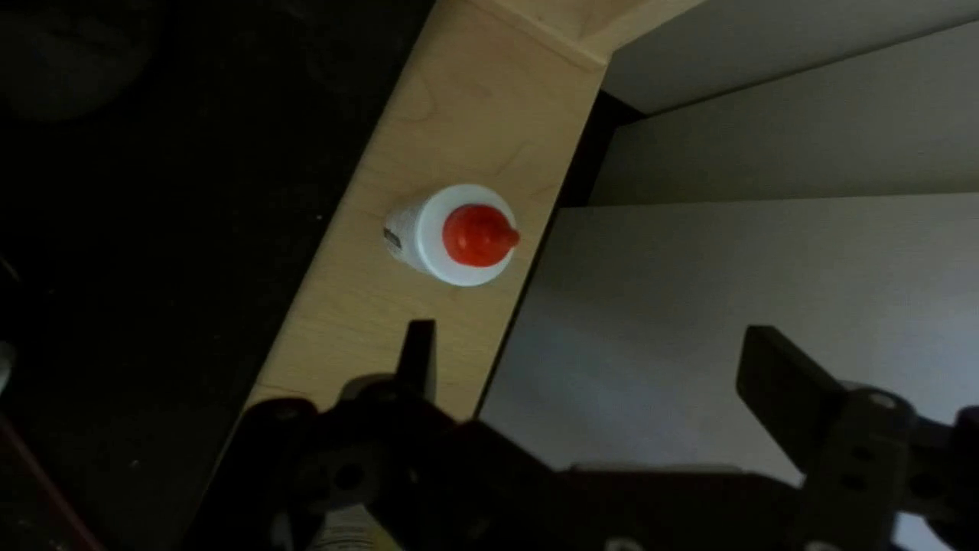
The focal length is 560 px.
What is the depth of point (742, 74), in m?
0.812
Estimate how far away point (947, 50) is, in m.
0.556
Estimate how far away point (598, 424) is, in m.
0.754
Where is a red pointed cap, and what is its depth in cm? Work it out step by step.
Location: (480, 238)
Edges: (453, 212), (501, 260)
Apparent size = sqrt((501 - 453)**2 + (260 - 212)**2) = 68 px
True size ~ 2.5 cm
Distance = focal length * true size / apparent size = 560 * 2.5 / 68 = 20.6 cm
